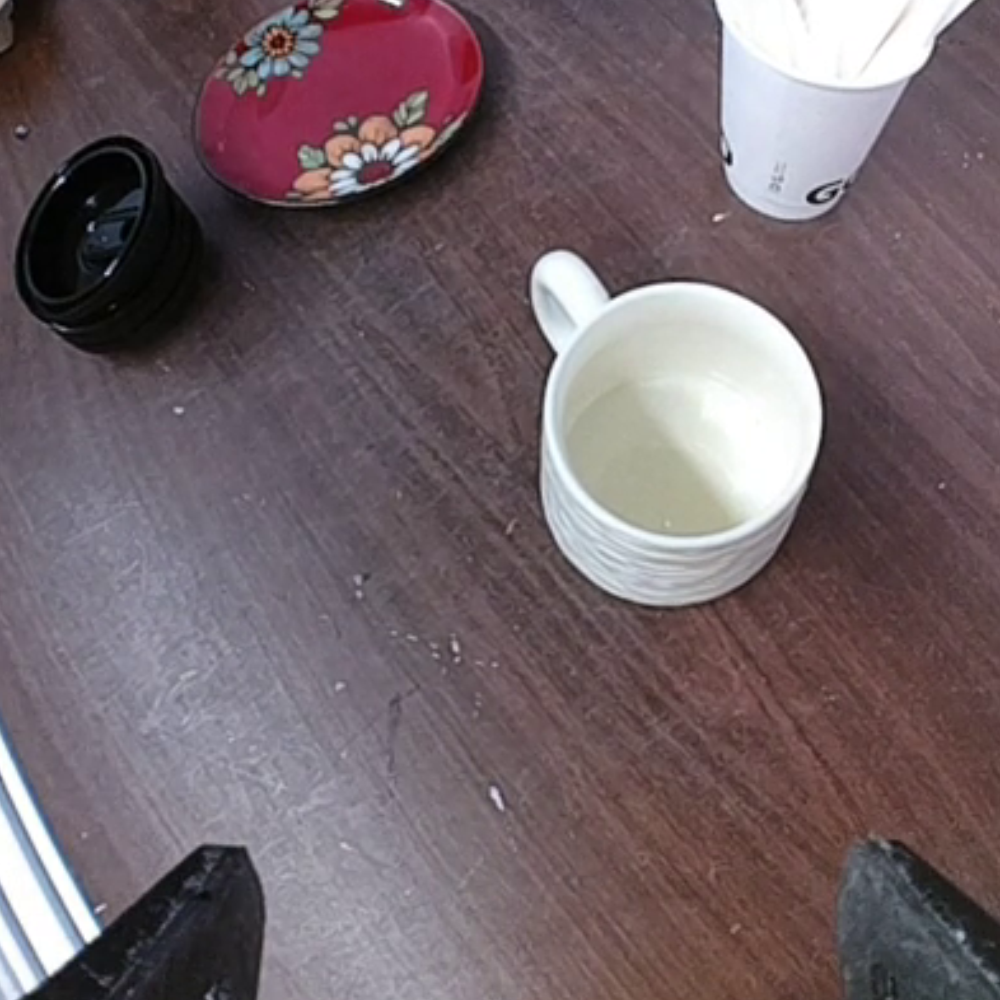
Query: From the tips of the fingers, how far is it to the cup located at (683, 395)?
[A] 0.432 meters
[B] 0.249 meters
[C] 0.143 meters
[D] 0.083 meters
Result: B
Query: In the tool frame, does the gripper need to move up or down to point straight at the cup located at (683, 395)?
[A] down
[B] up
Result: A
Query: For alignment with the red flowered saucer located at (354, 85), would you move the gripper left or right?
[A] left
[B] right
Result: A
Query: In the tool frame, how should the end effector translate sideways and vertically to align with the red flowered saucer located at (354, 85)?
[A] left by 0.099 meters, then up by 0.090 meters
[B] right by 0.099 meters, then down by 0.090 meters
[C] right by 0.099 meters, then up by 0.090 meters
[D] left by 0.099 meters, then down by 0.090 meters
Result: A
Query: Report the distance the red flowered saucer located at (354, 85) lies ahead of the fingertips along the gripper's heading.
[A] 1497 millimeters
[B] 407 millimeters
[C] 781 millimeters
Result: B
